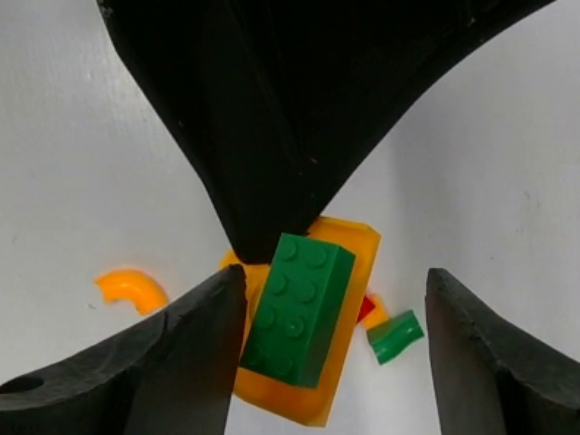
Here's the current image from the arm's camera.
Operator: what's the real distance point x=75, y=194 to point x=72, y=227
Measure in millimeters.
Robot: 20 millimeters
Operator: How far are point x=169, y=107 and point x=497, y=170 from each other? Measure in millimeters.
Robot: 266 millimeters
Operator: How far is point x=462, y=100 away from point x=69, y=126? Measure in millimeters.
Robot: 229 millimeters
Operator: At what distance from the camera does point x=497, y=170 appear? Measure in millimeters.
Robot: 340 millimeters
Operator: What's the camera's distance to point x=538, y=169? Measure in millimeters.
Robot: 339 millimeters
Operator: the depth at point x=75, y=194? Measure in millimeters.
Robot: 352 millimeters
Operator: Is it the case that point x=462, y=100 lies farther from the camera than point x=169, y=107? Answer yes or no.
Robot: Yes
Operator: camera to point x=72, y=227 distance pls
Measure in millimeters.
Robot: 355 millimeters
